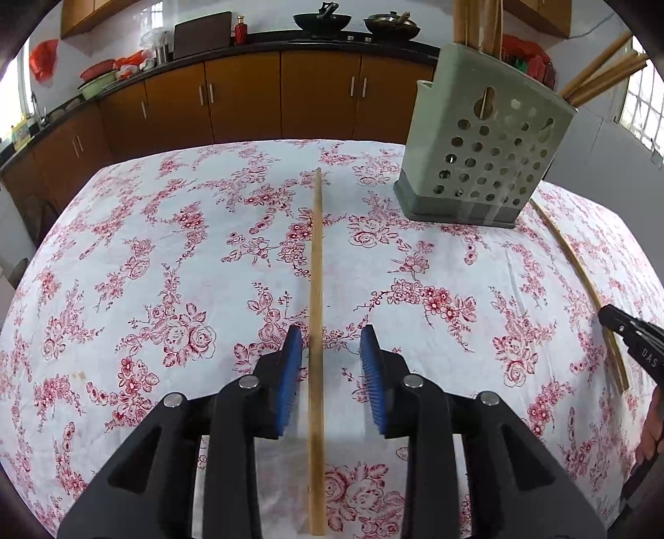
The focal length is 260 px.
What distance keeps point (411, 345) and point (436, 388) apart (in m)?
0.06

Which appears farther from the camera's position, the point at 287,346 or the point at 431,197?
the point at 431,197

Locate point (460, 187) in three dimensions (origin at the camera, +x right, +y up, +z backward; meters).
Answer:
(0.102, 0.065, -0.176)

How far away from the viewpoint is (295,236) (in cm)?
17.7

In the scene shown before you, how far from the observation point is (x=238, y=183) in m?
0.21

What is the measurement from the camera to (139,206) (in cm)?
19.4

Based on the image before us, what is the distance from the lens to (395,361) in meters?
0.09

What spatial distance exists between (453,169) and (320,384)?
168mm

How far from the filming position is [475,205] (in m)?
0.19

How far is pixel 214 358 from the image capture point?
0.12 m

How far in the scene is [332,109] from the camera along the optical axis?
110.7cm

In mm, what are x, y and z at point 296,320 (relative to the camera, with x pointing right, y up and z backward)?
(-19, -28, -137)

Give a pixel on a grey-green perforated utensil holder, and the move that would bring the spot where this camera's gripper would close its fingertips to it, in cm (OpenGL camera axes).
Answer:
(482, 166), offset (11.5, 11.3, -2.9)

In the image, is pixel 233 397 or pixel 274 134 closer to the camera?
pixel 233 397

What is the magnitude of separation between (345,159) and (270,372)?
228 mm

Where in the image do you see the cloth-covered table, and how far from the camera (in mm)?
(145,249), 161 mm

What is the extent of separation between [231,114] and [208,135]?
0.588ft

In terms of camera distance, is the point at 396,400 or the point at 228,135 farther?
the point at 228,135

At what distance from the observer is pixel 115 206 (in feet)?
0.64
